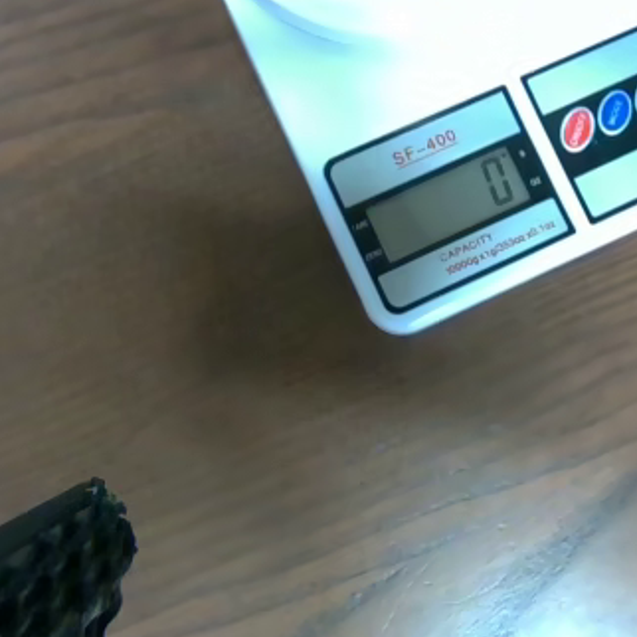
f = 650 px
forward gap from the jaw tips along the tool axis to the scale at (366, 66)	0.16 metres
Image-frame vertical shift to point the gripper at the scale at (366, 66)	up
